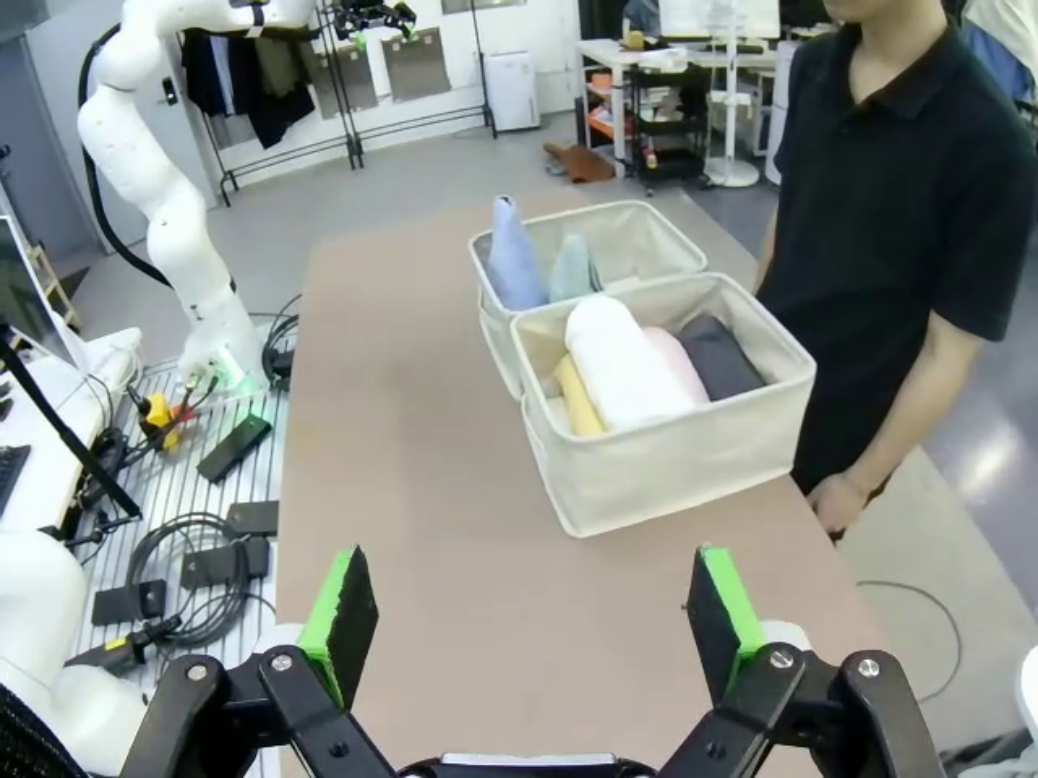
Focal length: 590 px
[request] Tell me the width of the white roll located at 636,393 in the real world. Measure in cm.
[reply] 8.1
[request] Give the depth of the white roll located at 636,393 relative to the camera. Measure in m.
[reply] 0.563
